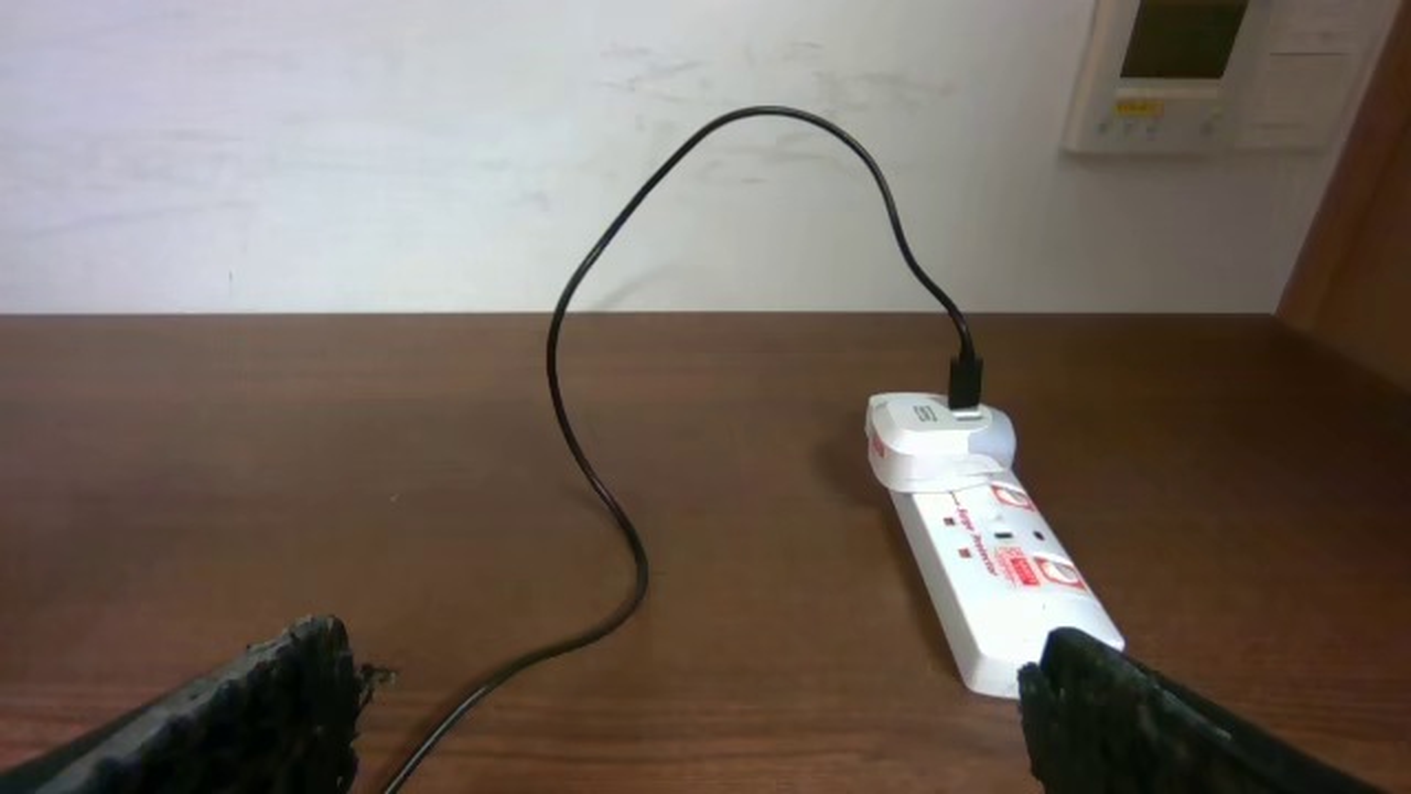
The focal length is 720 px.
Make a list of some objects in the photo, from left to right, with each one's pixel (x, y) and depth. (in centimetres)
1. black usb cable: [964, 389], 36.8 cm
2. white power strip: [997, 576], 30.5 cm
3. white wall thermostat: [1158, 76], 53.6 cm

